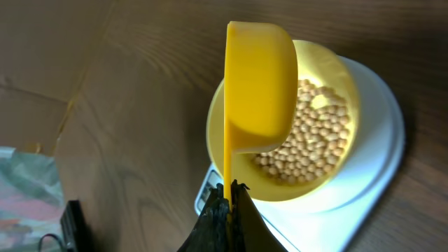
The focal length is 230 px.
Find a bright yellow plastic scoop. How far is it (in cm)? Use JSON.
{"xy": [260, 73], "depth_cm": 9.4}
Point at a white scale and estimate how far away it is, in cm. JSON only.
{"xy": [316, 227], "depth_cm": 18.2}
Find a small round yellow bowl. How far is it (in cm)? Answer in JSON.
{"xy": [320, 67], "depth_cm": 15.9}
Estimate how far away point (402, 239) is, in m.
0.165
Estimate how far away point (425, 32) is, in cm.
18.5
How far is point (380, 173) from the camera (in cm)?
15.6
